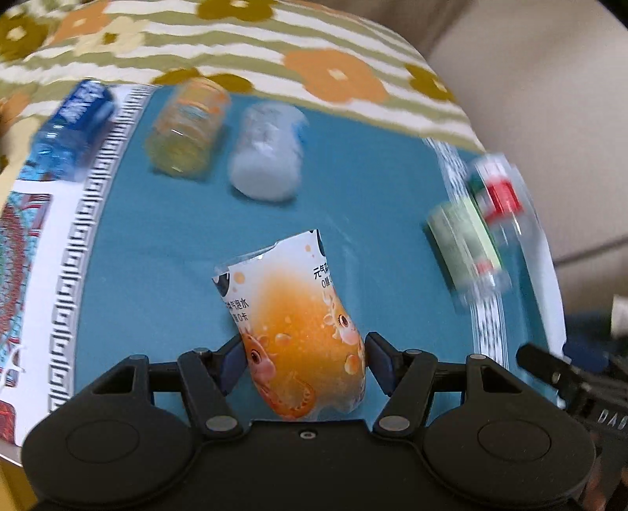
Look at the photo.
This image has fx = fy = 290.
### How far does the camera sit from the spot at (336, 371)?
Approximately 12.0 cm.

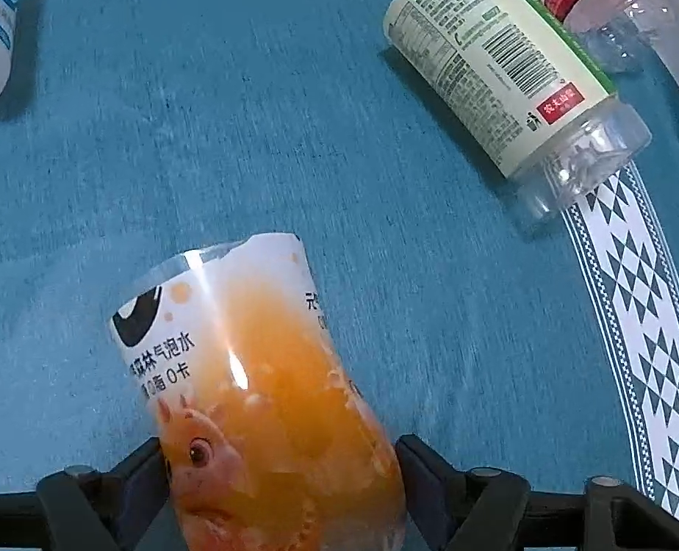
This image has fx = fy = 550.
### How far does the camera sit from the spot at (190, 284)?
Approximately 11.8 cm.

